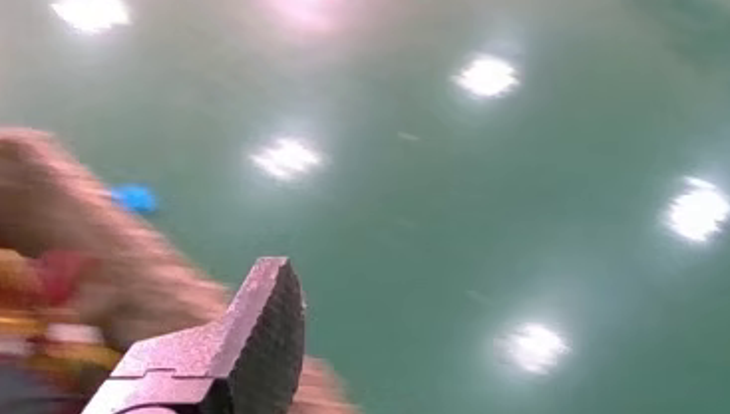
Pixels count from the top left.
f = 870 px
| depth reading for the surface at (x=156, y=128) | 6.2 feet |
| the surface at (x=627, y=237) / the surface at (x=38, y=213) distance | 5.5 feet |
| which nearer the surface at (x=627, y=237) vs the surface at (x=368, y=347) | the surface at (x=368, y=347) |
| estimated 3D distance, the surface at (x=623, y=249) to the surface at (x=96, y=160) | 3.6 feet |
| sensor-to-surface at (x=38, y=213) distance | 1.2 feet |
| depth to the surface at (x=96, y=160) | 5.9 feet |
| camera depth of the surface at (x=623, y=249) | 6.1 feet |
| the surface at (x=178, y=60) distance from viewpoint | 6.8 feet |
